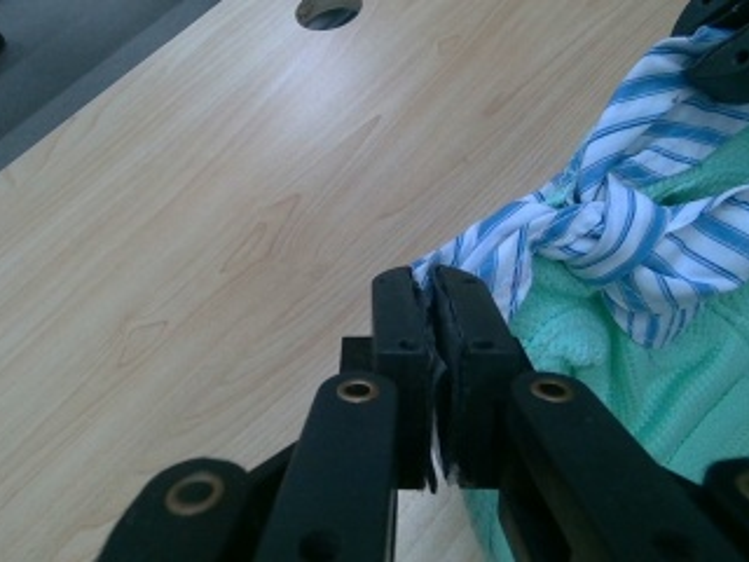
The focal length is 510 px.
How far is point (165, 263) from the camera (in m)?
0.280
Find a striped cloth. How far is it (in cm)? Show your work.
Position in the image: (663, 254)
Edges: (588, 137), (726, 291)
Span in the image = sqrt((726 - 588)**2 + (291 - 137)**2) = 207 px
Physical span ~ 4.3 cm
Distance = focal length * physical span / span in the image = 510 * 4.3 / 207 = 10.6 cm
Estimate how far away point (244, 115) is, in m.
0.326
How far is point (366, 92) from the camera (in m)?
0.319
